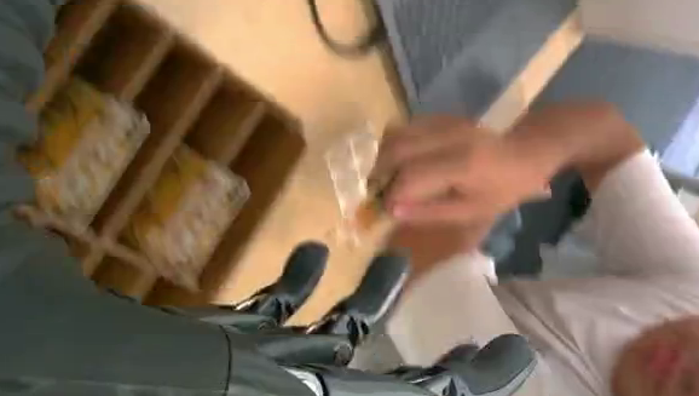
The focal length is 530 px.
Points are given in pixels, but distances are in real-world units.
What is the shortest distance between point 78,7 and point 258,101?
8.0 cm

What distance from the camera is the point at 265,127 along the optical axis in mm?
276

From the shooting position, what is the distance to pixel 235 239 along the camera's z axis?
257mm

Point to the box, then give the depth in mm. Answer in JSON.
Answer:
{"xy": [169, 105], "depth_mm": 245}

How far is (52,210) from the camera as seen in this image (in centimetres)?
21.9

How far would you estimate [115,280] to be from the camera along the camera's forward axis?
0.818ft

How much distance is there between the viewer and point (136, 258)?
242mm

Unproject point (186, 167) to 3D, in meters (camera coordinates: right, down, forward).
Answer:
(-0.073, -0.013, 0.247)

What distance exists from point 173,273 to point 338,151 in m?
0.246

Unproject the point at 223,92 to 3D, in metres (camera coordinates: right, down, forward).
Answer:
(-0.060, -0.050, 0.262)

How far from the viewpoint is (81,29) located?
22.3 centimetres

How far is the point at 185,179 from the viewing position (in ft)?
0.805

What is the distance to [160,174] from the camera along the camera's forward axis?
246 millimetres
